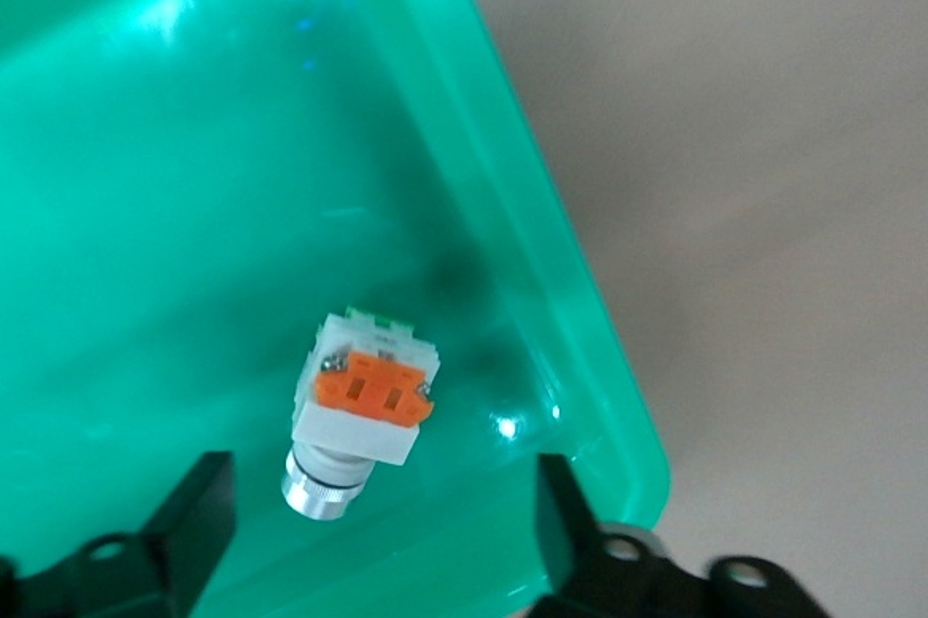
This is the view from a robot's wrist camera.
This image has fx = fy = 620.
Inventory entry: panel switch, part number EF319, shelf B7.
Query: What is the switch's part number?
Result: The switch's part number is EF319.
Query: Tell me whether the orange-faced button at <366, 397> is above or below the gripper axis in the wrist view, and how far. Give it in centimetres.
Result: up 1.7
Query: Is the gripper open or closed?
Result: It is open
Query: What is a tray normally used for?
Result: Holding or carrying items
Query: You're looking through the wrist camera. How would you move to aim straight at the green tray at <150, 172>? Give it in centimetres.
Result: left 6.8, then up 8.1
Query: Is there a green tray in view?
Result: Yes, there is a green tray in view.
